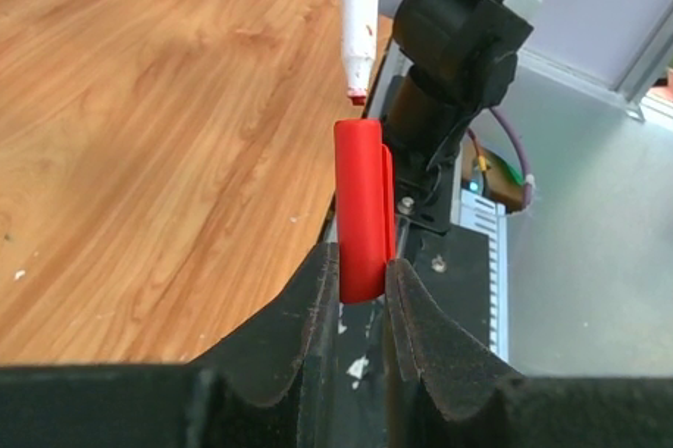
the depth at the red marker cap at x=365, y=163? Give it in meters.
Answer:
I'd say 0.142 meters.
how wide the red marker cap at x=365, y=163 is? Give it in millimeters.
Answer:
About 13 millimeters across.
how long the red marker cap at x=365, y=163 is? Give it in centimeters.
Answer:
I make the red marker cap at x=365, y=163 about 4.0 centimeters.
